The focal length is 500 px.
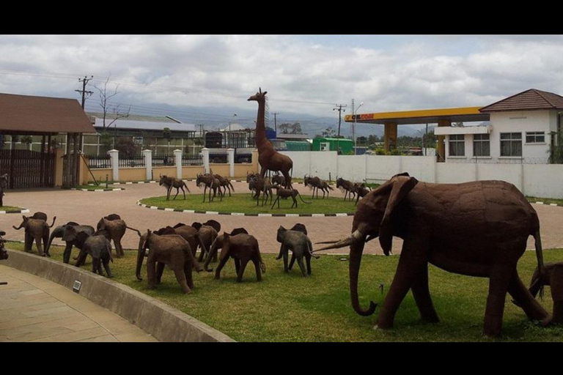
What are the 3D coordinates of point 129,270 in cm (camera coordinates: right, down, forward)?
(-284, 155, 938)

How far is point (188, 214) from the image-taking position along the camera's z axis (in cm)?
1802

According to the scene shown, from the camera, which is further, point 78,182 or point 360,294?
point 78,182

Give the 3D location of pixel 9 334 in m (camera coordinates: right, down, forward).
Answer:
(-3.22, 1.74, 5.96)

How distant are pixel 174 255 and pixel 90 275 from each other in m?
1.57

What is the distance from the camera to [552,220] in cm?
1742

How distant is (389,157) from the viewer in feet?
110

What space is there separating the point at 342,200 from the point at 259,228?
9.06 meters

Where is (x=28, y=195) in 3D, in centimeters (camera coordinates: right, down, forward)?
(-1280, 39, 2548)

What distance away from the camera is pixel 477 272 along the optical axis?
541cm

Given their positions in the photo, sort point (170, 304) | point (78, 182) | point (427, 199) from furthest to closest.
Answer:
1. point (78, 182)
2. point (170, 304)
3. point (427, 199)

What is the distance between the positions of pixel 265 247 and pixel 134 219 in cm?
655

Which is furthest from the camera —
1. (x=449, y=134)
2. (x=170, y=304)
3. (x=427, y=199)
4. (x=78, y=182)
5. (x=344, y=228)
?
(x=449, y=134)

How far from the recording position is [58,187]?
30.4 metres

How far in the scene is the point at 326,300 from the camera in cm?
729

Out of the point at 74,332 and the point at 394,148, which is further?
the point at 394,148

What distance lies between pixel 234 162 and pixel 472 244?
1544 inches

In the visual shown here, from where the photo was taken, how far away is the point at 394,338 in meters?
5.59

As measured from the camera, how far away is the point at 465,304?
7.12 m

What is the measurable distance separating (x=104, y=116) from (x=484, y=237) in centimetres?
6359

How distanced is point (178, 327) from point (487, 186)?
3.83 metres

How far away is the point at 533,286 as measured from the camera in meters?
6.32
